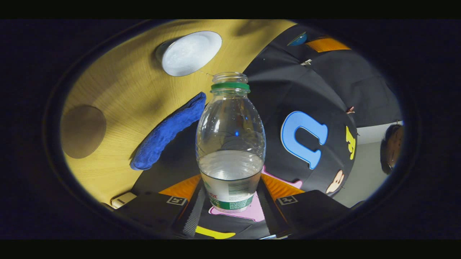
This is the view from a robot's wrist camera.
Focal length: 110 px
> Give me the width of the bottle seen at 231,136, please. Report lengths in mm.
Maybe 60 millimeters.
